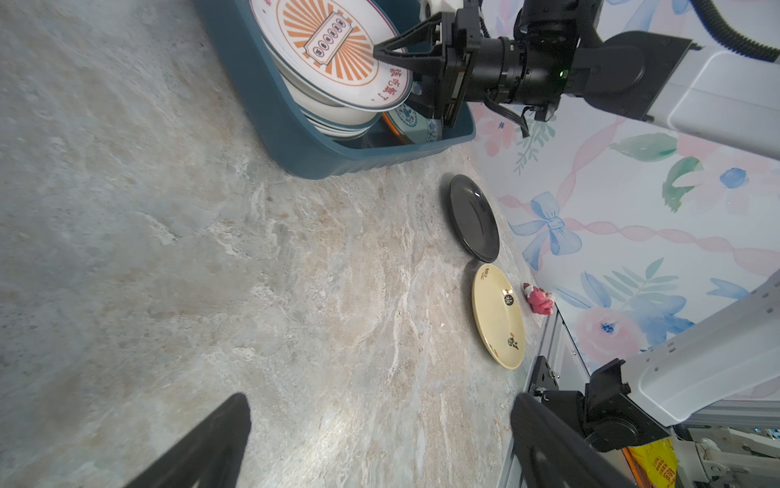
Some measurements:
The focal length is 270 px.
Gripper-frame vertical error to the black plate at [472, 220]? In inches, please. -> 3.3 down
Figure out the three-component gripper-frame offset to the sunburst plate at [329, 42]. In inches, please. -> 2.2 to the left / 5.4 up / 10.6 forward
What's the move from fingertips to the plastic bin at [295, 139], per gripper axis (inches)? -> 2.6 to the left / 2.5 up / 6.2 forward
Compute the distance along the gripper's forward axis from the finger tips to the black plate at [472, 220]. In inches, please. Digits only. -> 15.0
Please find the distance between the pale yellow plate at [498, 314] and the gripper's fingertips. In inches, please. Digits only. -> 15.9
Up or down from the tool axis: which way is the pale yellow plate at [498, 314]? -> down
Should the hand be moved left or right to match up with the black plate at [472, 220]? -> right
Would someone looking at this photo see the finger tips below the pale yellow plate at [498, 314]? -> yes
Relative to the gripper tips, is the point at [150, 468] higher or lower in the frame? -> lower
